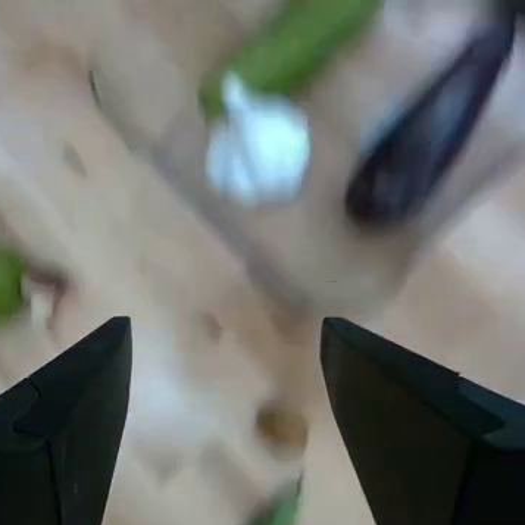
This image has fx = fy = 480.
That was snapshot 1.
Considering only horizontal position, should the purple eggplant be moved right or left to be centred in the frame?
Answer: Left
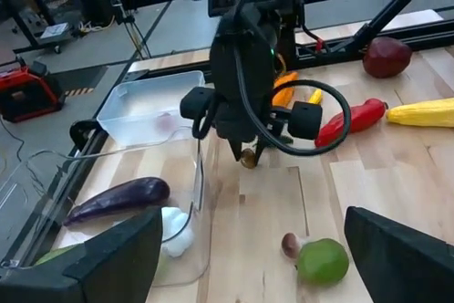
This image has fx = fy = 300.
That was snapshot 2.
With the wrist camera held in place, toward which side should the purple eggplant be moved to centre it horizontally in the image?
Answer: Right
